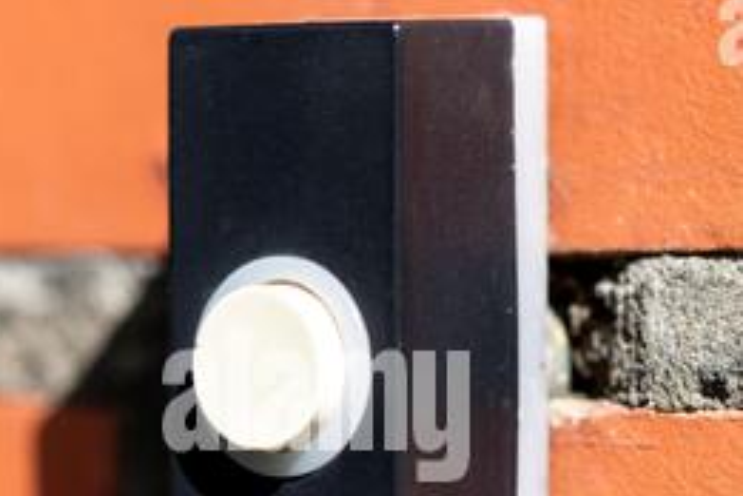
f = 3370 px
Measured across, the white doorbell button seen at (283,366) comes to 2.0 cm.
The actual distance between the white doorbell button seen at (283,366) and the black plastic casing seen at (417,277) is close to 1.5 cm.
